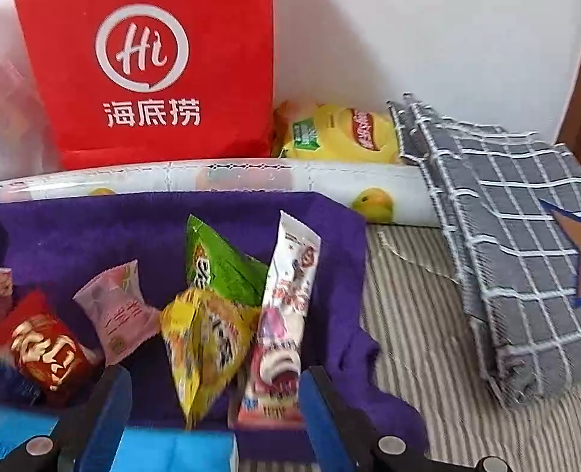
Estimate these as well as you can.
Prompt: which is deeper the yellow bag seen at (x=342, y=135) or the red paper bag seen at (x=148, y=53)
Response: yellow bag

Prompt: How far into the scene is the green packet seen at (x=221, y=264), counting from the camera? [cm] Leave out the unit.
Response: 22.9

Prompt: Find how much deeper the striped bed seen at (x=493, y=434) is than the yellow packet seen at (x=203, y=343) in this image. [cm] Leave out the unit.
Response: 4.5

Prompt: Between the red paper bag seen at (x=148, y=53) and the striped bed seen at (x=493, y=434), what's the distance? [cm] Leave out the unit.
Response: 40.3

